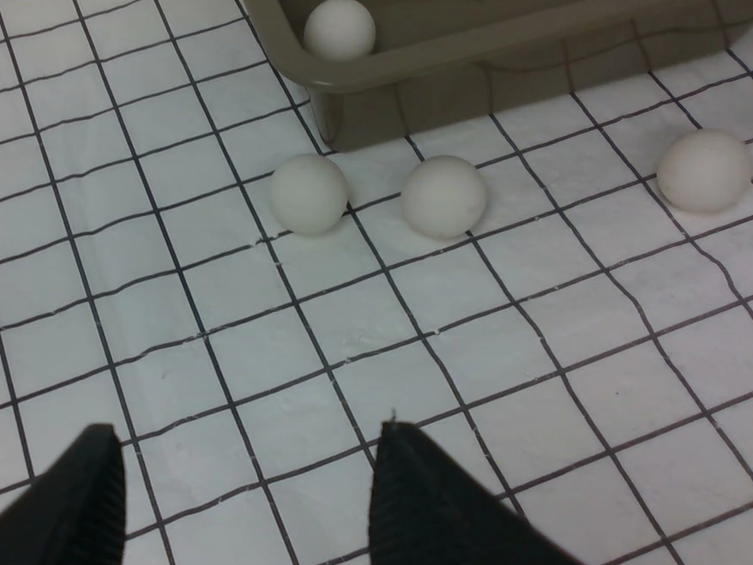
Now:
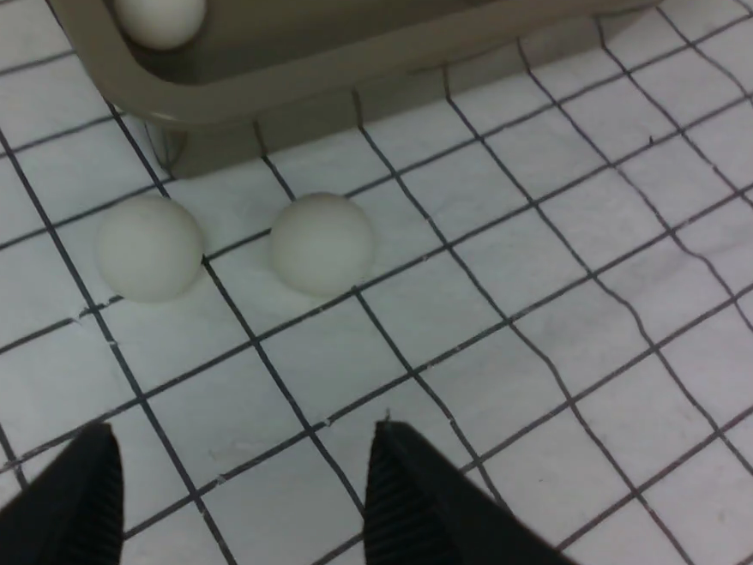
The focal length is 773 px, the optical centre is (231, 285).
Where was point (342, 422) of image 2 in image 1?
[449, 333]
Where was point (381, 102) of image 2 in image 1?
[510, 93]
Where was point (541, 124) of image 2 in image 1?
[657, 116]
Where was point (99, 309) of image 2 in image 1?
[270, 240]
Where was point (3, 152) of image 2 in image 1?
[211, 131]
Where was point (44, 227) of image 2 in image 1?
[235, 183]
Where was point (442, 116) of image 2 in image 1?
[566, 108]
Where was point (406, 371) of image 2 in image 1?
[508, 301]
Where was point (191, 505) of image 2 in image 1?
[324, 375]
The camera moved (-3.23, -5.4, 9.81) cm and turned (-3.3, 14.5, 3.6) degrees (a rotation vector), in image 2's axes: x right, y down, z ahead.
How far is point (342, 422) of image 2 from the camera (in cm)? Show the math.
Same point in image 1: (449, 333)
Lens distortion: small
Corrected for the turn = (449, 333) rotated by (3.3, -14.5, -3.6) degrees = (249, 280)
Disparity in y = 280 - 422 = -142 px
Pixels from centre = 280 - 285 = -5 px
Depth = (focal length × move down - pixels from centre × move ahead) / disparity = (773 × (-5.4) - (-5) × 9.81) / (-142) = (-4174.2 - (-49.05)) / (-142) = -4125.15 / (-142) = 29.1 cm
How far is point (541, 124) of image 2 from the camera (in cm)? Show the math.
Same point in image 1: (657, 116)
Lens distortion: small
Corrected for the turn = (657, 116) rotated by (3.3, -14.5, -3.6) degrees = (422, 68)
Disparity in x = 422 - 541 = -119 px
Pixels from centre = 422 - 231 = 191 px
Depth = (focal length × move right - pixels from centre × move ahead) / disparity = (773 × (-3.23) - 191 × 9.81) / (-119) = (-2496.79 - 1873.71) / (-119) = -4370.5 / (-119) = 36.7 cm
